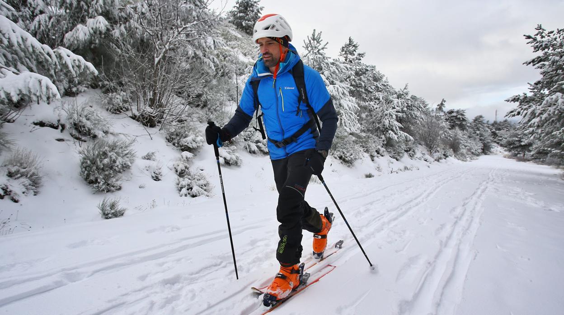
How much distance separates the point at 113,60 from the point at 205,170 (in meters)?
4.56

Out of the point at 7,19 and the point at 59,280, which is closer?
the point at 59,280

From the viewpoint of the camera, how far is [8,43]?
3.64 metres

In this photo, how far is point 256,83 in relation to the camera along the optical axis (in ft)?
7.96

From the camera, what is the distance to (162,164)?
6.13m

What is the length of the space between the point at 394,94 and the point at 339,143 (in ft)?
37.4

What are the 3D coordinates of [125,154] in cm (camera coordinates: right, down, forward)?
(-346, -7, 535)

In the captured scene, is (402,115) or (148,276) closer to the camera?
(148,276)

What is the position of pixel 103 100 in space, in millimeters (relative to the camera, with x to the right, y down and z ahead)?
(-5019, -1593, 6797)

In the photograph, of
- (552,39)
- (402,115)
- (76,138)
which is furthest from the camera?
(402,115)

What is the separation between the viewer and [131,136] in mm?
6406

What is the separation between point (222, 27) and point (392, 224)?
12229mm

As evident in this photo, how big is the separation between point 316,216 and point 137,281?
68.3 inches

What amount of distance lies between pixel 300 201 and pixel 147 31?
7.15 metres

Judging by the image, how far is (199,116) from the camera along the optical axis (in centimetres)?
864

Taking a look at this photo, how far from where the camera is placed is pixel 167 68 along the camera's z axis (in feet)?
24.7

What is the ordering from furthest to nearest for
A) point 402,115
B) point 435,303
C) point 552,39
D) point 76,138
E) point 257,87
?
point 402,115 > point 552,39 > point 76,138 > point 257,87 > point 435,303

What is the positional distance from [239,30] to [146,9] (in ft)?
53.4

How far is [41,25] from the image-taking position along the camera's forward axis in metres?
5.82

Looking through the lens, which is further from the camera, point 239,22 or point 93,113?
point 239,22

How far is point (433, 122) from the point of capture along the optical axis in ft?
88.0

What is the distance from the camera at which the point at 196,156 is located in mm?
7230

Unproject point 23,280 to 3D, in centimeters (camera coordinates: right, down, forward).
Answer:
(-206, 98, 192)
